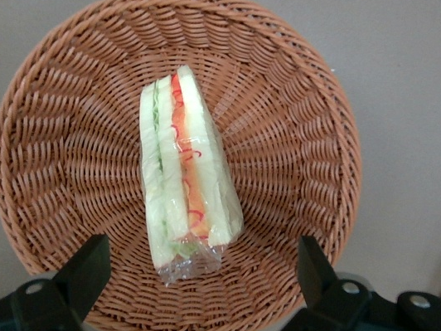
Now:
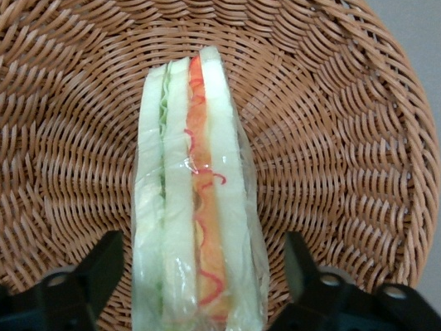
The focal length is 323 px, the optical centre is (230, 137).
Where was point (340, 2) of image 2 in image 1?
[269, 25]
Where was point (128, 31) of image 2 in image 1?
[124, 61]
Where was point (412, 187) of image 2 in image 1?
[340, 148]
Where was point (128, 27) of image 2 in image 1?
[123, 58]
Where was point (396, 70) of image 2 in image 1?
[316, 66]
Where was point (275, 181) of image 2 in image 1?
[246, 158]
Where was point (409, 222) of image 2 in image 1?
[342, 174]
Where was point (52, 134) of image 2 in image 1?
[76, 145]
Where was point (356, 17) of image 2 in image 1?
[282, 34]
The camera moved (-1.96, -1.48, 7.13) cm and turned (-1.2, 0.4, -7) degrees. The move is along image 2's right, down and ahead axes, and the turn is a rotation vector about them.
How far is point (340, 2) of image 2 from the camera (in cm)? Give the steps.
In image 1: (269, 25)
Lens distortion: small
With the camera's turn undone = (269, 25) rotated by (1.2, -0.4, 7) degrees = (281, 23)
Parallax in x = 281 - 340 = -59 px
Pixels from centre = 281 - 230 = 51 px
Depth = (focal length * move right - pixels from centre * move ahead) / parallax = (323 * (-1.96) - 51 * 7.13) / (-59) = (-633.08 - 363.63) / (-59) = -996.71 / (-59) = 16.9 cm
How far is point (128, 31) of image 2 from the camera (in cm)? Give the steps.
In image 1: (124, 61)
Lens distortion: small
With the camera's turn undone = (124, 61) rotated by (1.2, -0.4, 7) degrees = (131, 41)
Parallax in y = 41 - 31 = 10 px
Pixels from centre = 41 - 137 = -96 px
Depth = (focal length * move down - pixels from centre * move ahead) / parallax = (323 * (-1.48) - (-96) * 7.13) / 10 = (-478.04 - (-684.48)) / 10 = 206.44 / 10 = 20.6 cm
